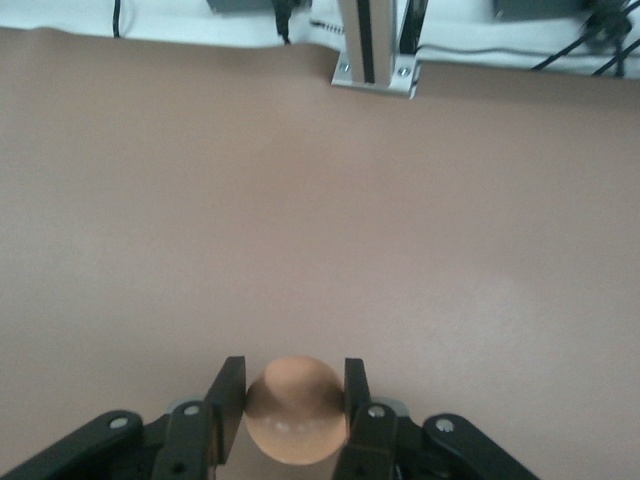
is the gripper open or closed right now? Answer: it's partly open, with its fingers closed in around a rounded object.
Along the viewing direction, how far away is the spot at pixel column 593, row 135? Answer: 33.8 centimetres
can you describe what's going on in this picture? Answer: two black gripper fingers are at the bottom of the view with a smooth, brownish egg-like object between them. most of the scene is a plain tan surface. along the top edge there's a metal post on a bracket, some dark cables and parts of grey boxes against a white background.
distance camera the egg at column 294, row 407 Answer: 14.9 centimetres
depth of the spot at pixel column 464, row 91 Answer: 37.4 centimetres
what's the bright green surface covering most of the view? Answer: the surface is actually a plain tan or beige colour, not green.
